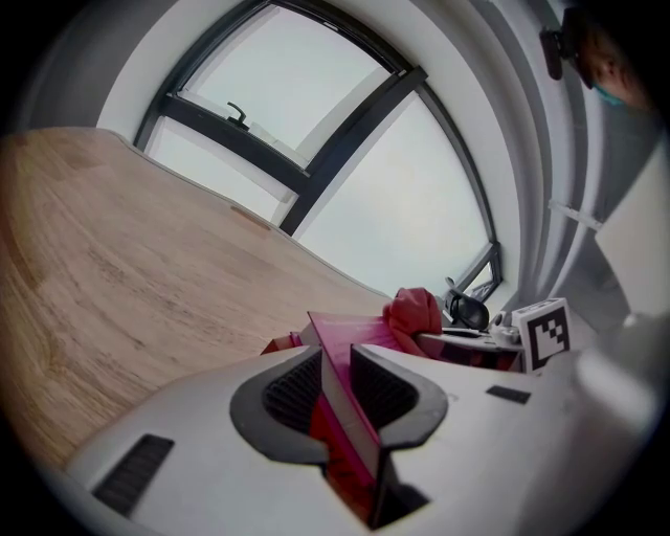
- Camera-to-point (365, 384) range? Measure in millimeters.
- ~82mm
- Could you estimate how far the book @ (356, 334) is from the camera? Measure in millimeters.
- ~147mm
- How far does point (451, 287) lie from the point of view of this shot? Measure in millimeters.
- ~673mm
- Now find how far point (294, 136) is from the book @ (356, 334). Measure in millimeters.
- ~846mm
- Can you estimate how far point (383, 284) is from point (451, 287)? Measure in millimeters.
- ~504mm
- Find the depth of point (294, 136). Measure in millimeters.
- ~606mm
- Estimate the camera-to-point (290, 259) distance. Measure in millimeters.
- ~343mm
